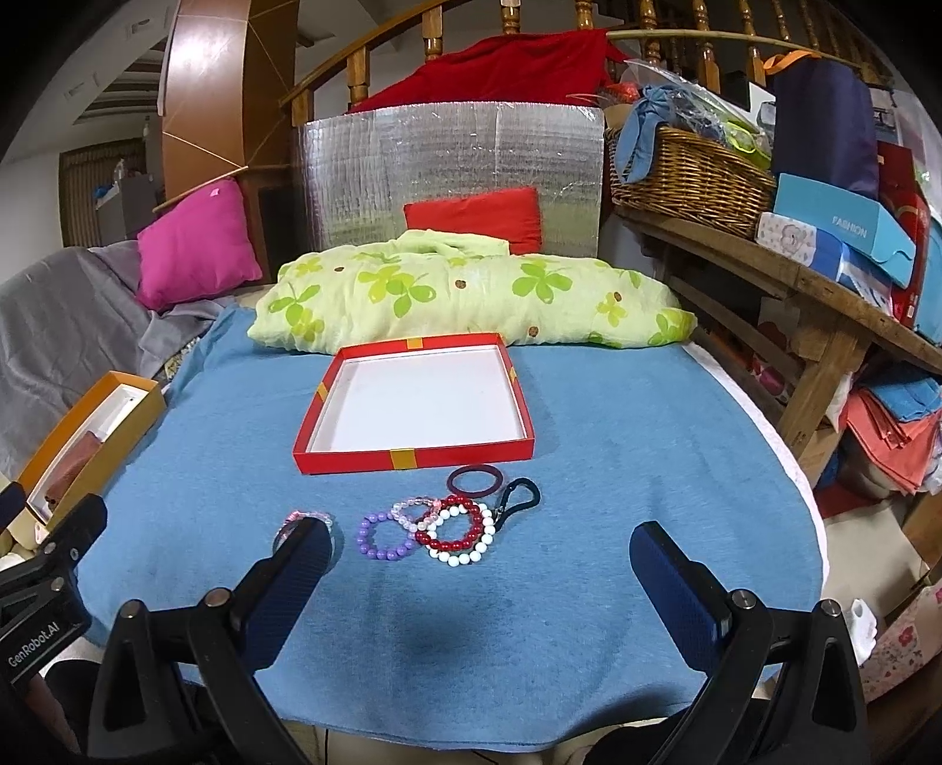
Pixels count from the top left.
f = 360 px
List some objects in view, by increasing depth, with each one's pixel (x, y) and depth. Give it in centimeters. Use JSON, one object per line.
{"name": "purple bead bracelet", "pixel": [366, 529], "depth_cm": 31.4}
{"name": "red bead bracelet", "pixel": [452, 505], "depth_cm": 33.3}
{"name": "red box tray", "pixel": [453, 400], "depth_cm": 47.4}
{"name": "wicker basket", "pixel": [692, 177], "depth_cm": 55.0}
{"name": "green floral quilt", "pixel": [417, 283], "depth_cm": 57.6}
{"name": "red pillow", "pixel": [512, 215], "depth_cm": 95.7}

